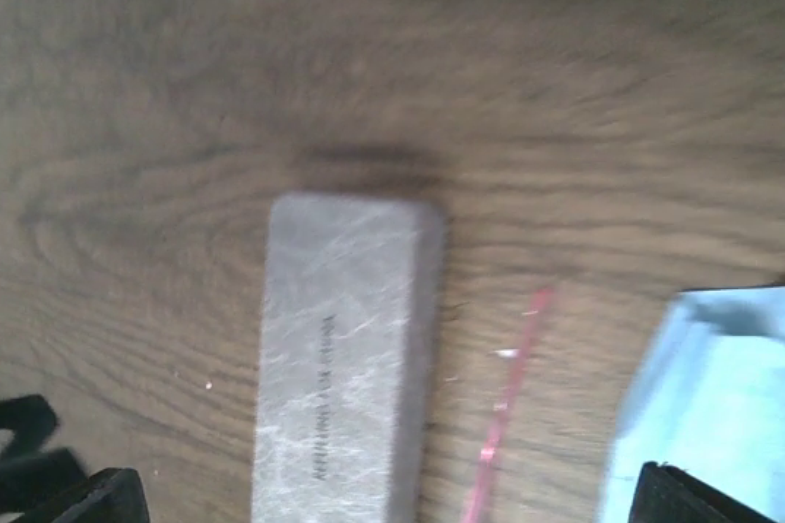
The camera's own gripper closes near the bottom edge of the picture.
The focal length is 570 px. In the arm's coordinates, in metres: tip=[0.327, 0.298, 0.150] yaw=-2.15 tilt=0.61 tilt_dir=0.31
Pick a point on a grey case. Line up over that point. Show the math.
Grey case: at (354, 262)
Going straight down, the gripper lands at: (561, 366)
Gap right in the image: about -0.068 m
Gap up in the image: about 0.038 m
Image right, in the arm's axes = (cos(yaw), sin(yaw)) = (cos(-2.15), sin(-2.15)) = (-0.547, -0.837)
Image up, in the arm's axes = (-sin(yaw), cos(yaw)) = (0.837, -0.547)
Move = gap right * image right + gap up * image up = -0.068 * (-0.547, -0.837) + 0.038 * (0.837, -0.547) = (0.069, 0.036) m
Goal = tip + move = (0.327, 0.298) + (0.069, 0.036) = (0.396, 0.334) m
Length of the move = sqrt(0.069^2 + 0.036^2) = 0.078 m
Lined up before the move (within 0.02 m)? 0.078 >= 0.02, so no
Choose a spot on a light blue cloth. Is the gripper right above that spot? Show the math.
Light blue cloth: at (737, 398)
Going straight down, the gripper lands at: (561, 366)
Gap right in the image: about 0.055 m
Gap up in the image: about -0.004 m
Image right, in the arm's axes = (cos(yaw), sin(yaw)) = (cos(-2.15), sin(-2.15)) = (-0.547, -0.837)
Image up, in the arm's axes = (-sin(yaw), cos(yaw)) = (0.837, -0.547)
Move = gap right * image right + gap up * image up = 0.055 * (-0.547, -0.837) + (-0.004) * (0.837, -0.547) = (-0.033, -0.044) m
Goal = tip + move = (0.327, 0.298) + (-0.033, -0.044) = (0.294, 0.254) m
Length of the move = sqrt((-0.033)^2 + (-0.044)^2) = 0.055 m
Lined up (within 0.02 m)? 0.055 >= 0.02, so no
